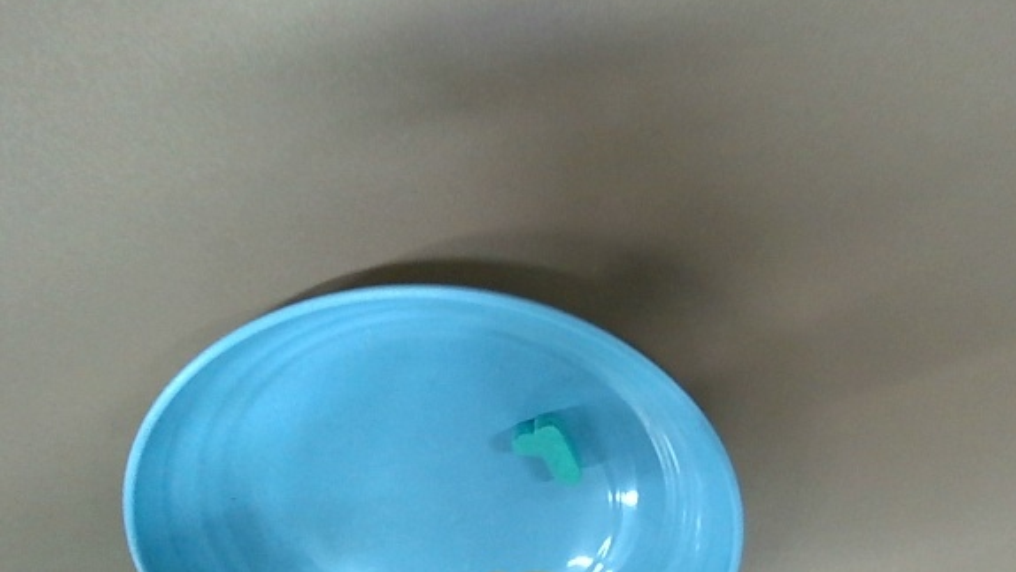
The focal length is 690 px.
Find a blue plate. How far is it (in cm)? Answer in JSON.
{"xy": [324, 468], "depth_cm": 22.9}
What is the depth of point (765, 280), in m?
0.210
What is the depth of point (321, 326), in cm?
19.6
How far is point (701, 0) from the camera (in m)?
0.172
